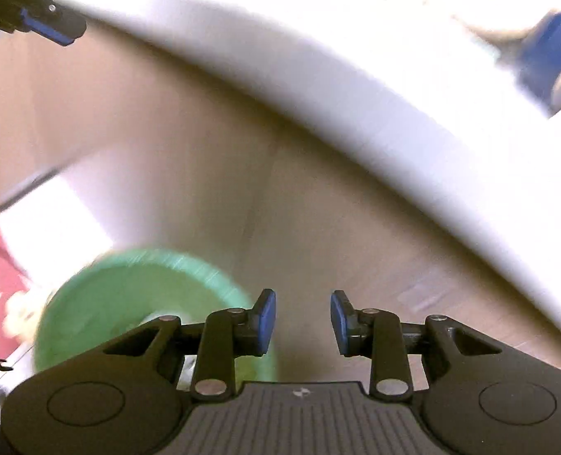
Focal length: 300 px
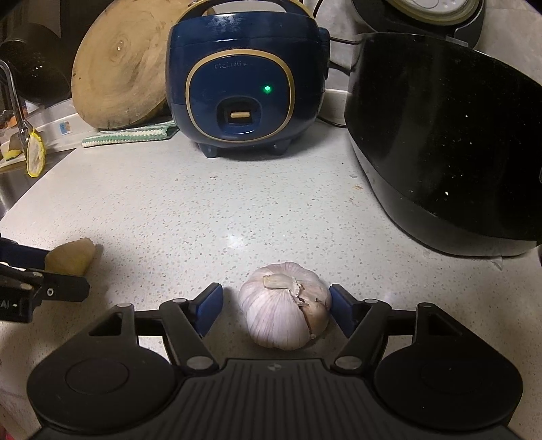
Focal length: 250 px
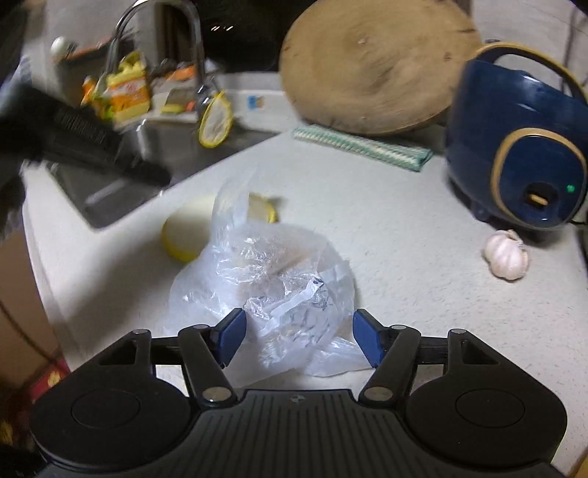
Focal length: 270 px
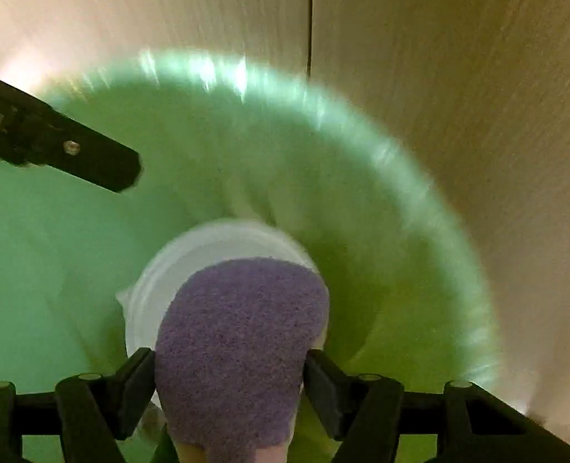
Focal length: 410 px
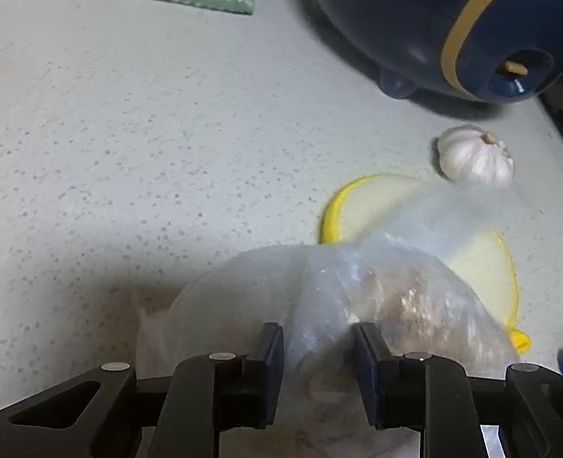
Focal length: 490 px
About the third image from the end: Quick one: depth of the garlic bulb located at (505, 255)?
~0.199m
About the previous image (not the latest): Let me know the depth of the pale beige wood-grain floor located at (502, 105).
~0.172m
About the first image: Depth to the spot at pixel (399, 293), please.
~0.192m
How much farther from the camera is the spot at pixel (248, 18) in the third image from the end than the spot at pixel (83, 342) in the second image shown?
0.405m
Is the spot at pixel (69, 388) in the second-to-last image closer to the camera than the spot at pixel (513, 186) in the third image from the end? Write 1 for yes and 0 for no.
1
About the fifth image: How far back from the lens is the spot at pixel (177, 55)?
~0.295m
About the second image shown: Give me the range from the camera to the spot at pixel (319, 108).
~0.303m
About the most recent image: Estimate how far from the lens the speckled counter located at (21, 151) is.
~0.216m
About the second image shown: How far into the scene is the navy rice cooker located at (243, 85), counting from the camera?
~0.224m
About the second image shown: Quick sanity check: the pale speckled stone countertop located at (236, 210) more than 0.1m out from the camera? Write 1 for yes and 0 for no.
1
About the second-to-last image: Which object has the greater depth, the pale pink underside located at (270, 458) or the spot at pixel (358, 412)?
the pale pink underside located at (270, 458)
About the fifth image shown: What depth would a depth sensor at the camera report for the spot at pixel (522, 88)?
~0.304m
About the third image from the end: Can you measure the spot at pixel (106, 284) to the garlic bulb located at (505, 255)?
~0.374m
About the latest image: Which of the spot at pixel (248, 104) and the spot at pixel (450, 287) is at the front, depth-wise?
the spot at pixel (450, 287)
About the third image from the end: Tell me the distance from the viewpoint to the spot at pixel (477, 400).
~0.045m
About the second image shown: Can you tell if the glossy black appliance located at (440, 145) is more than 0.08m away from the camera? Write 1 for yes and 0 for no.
1
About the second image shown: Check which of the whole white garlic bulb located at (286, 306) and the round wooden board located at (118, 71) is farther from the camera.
the round wooden board
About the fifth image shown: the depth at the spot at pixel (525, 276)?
~0.271m
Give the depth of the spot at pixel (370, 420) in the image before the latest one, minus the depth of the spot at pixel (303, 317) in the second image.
-0.044m
